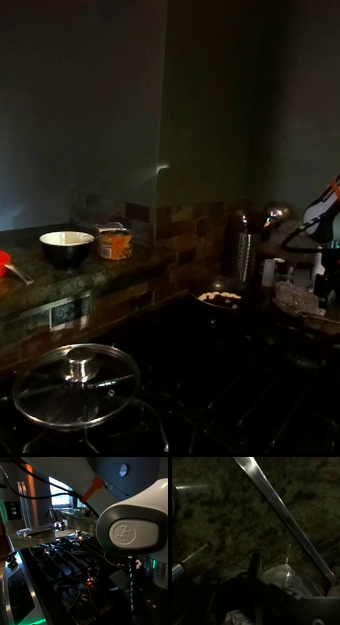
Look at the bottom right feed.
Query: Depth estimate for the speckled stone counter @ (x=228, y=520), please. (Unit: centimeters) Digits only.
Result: 22.1
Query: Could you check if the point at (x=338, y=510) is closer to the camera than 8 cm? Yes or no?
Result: No.
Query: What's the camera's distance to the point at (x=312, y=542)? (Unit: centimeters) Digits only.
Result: 20.7
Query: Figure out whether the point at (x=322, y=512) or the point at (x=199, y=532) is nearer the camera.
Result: point at (x=322, y=512)
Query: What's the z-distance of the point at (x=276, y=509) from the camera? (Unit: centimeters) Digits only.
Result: 20.3
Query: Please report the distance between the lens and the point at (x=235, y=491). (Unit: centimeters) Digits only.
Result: 20.7
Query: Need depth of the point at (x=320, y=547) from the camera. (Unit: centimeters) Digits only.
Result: 20.7
